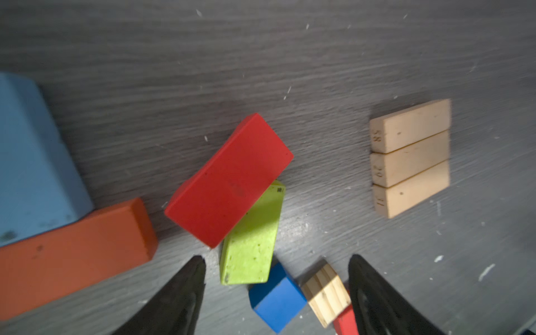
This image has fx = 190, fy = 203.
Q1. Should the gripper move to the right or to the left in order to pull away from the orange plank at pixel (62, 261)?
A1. Right

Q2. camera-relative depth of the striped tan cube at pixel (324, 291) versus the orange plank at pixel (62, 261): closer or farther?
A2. Farther

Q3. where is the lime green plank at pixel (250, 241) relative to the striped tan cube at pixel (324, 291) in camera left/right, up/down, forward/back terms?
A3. Left by 5.2 cm, then up by 4.5 cm, then back by 2.5 cm

